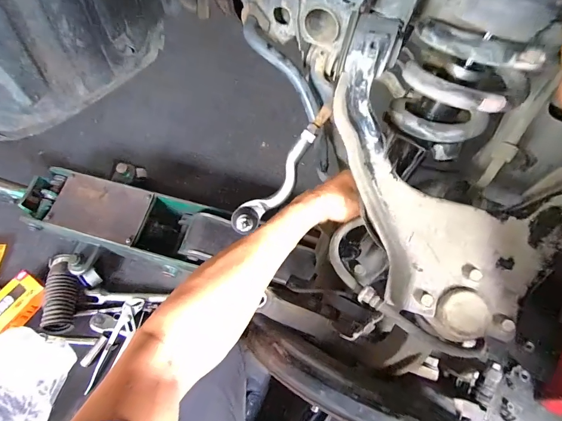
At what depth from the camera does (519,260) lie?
0.339 metres

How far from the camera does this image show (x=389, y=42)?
0.999ft

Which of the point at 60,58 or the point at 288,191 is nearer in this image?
the point at 60,58

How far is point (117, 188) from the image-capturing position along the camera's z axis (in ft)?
2.650

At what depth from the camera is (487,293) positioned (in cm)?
33.8

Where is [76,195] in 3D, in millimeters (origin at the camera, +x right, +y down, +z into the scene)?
(-501, -37, 783)

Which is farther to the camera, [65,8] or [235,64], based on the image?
[235,64]

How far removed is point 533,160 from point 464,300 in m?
0.247

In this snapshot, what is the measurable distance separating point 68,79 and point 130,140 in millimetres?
767

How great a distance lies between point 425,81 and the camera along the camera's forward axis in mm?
341

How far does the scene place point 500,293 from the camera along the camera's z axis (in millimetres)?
338

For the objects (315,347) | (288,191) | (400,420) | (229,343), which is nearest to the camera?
(400,420)

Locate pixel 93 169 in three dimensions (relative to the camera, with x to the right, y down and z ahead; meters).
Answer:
(-0.642, -0.142, 1.103)

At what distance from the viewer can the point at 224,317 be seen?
367 millimetres

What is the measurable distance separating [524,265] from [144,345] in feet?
1.166

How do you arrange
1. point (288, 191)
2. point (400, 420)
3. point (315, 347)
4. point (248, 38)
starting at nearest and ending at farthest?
point (400, 420) < point (315, 347) < point (288, 191) < point (248, 38)

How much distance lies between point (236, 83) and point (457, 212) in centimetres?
91.1

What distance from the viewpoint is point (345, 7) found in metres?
0.512

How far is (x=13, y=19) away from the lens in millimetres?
306

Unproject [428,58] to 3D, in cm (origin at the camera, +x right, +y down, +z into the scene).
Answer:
(15.8, -16.5, 38.9)

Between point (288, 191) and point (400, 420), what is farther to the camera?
point (288, 191)

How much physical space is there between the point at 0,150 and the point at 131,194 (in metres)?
0.599

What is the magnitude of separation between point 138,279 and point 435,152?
2.412 feet
